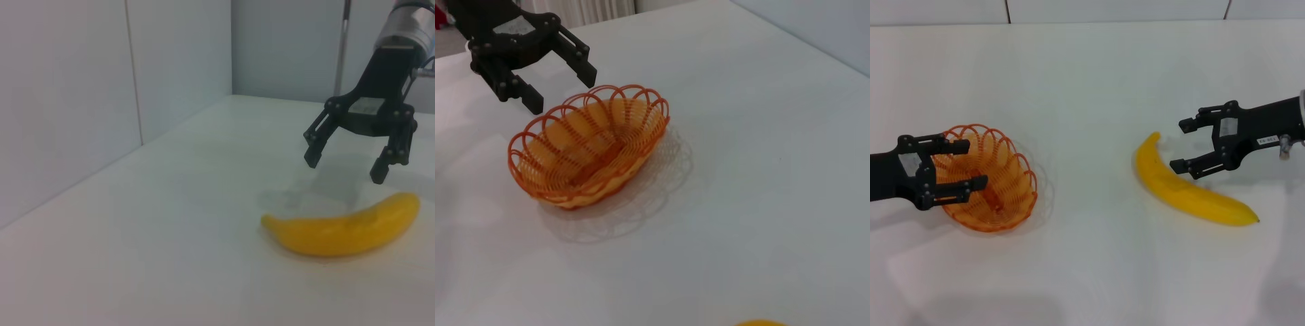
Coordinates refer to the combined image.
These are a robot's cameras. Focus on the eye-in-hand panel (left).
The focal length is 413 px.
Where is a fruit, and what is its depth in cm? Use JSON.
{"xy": [347, 228], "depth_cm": 40.6}
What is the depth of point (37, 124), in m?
0.49
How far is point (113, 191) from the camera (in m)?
0.55
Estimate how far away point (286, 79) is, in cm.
94.8
